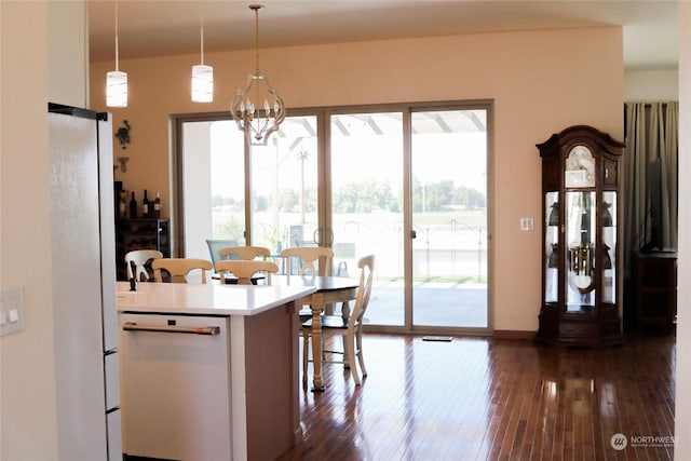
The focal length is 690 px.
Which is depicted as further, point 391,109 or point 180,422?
point 391,109

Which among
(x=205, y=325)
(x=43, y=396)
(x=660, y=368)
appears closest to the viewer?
(x=43, y=396)

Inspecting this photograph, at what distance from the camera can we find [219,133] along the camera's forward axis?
7.77 meters

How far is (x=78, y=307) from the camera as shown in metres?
2.10

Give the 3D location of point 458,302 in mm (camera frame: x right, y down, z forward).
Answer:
(1165, 747, 7176)

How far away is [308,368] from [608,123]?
366cm

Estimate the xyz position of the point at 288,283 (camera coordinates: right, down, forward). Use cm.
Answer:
(-43, 40, 531)

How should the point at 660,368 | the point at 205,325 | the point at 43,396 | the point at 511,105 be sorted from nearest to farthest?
the point at 43,396
the point at 205,325
the point at 660,368
the point at 511,105

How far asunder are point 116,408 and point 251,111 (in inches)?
142

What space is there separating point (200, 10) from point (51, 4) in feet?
13.6

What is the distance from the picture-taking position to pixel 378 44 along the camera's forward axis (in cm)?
708

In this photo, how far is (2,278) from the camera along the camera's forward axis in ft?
5.60

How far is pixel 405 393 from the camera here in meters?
4.92

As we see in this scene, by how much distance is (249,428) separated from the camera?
337 cm

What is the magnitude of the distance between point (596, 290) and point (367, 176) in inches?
99.7

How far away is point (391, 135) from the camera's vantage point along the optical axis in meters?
7.22

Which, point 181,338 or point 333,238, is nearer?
point 181,338

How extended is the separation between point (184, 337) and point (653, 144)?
685 centimetres

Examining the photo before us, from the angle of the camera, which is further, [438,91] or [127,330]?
[438,91]

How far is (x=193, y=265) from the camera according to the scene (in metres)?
4.77

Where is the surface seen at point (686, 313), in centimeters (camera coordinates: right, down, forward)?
(129, 31, 262)

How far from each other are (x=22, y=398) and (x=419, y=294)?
5.70 meters

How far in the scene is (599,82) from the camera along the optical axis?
660 cm
